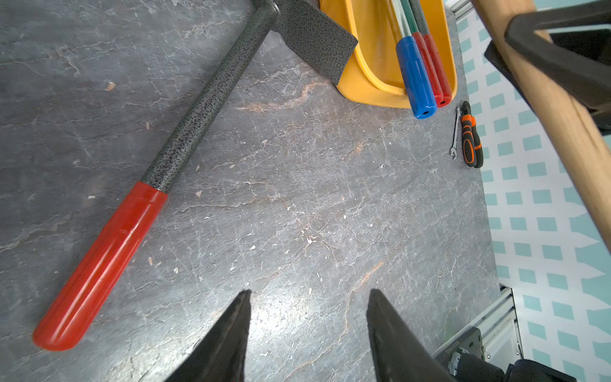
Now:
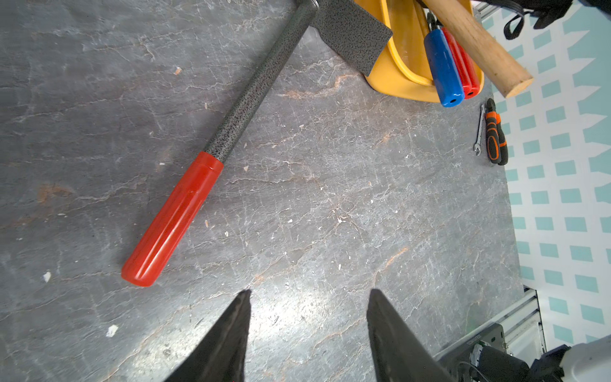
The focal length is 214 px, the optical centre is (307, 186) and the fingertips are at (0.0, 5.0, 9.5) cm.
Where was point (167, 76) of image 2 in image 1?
[96, 93]
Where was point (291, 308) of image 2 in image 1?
[256, 344]
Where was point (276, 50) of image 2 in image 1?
[229, 61]
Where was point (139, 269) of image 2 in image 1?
[54, 331]
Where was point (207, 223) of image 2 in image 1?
[151, 260]
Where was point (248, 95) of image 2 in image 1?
[195, 113]
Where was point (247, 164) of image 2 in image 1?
[201, 189]
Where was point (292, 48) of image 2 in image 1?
[251, 56]
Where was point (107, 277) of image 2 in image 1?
[18, 340]
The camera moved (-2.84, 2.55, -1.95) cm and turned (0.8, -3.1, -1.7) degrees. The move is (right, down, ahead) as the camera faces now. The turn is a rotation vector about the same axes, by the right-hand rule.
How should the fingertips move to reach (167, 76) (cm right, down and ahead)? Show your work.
In image 1: (96, 93)
Lens distortion: small
Corrected for the turn = (96, 93) rotated by (-0.8, 3.1, 1.7) degrees = (121, 95)
Disparity in x = 121 - 167 = -46 px
Pixels from centre = 121 - 307 = -186 px
Depth = (focal length · move right - pixels from centre · move ahead) / disparity = (214 · (-2.84) - (-186) · (-1.95)) / (-46) = (-607.76 - 362.7) / (-46) = -970.46 / (-46) = 21.1 cm
Right of the camera ≈ -13.9 cm
Down from the camera ≈ -10.1 cm
From the fingertips = (right, down, depth) - fingertips = (-13.9, -10.1, 21.1) - (0.0, 5.0, 9.5) = (-13.9, -15.1, 11.6) cm
Between the fingers? no
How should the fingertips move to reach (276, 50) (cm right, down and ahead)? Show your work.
In image 1: (229, 61)
Lens distortion: small
Corrected for the turn = (229, 61) rotated by (-0.8, 3.1, 1.7) degrees = (246, 65)
Disparity in x = 246 - 276 = -30 px
Pixels from centre = 246 - 307 = -61 px
Depth = (focal length · move right - pixels from centre · move ahead) / disparity = (214 · (-2.84) - (-61) · (-1.95)) / (-30) = (-607.76 - 118.95) / (-30) = -726.71 / (-30) = 24.2 cm
Right of the camera ≈ -3.6 cm
Down from the camera ≈ -14.4 cm
From the fingertips = (right, down, depth) - fingertips = (-3.6, -14.4, 24.2) - (0.0, 5.0, 9.5) = (-3.6, -19.4, 14.7) cm
Between the fingers? no
